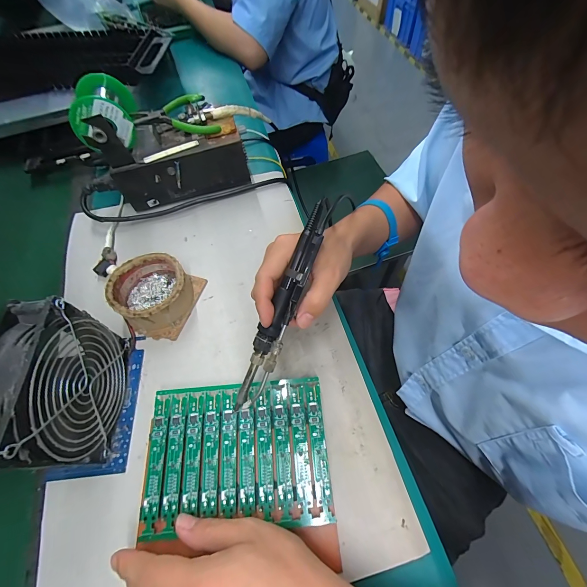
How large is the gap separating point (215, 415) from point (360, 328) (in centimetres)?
34.9

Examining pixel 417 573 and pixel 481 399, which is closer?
pixel 417 573

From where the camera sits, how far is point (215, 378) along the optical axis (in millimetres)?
316

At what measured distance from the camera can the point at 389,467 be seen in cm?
27.0

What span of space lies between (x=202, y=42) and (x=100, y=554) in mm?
922

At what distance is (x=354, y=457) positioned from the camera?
27.5 centimetres

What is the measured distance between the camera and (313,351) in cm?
32.8

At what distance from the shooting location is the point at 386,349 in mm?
532

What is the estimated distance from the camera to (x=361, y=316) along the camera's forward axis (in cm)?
58.1

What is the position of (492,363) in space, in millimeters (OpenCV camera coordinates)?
(195, 68, 284)

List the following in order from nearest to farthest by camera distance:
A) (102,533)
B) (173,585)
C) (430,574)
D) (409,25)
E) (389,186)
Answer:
1. (173,585)
2. (430,574)
3. (102,533)
4. (389,186)
5. (409,25)

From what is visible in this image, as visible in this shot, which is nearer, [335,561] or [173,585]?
[173,585]

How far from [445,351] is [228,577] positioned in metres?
0.29

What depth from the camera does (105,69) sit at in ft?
1.56

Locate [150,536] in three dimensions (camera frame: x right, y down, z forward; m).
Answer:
(-0.120, 0.204, 0.244)

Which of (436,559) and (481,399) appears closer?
(436,559)

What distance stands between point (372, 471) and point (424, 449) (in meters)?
0.24

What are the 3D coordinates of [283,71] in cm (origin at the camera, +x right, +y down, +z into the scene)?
(-2.8, -61.3, 80.3)

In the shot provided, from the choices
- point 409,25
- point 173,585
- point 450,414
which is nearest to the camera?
point 173,585

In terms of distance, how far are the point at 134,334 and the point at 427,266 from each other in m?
0.37

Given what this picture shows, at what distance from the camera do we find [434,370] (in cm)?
35.7

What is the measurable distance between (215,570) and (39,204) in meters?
0.54

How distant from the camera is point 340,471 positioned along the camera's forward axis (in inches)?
10.60
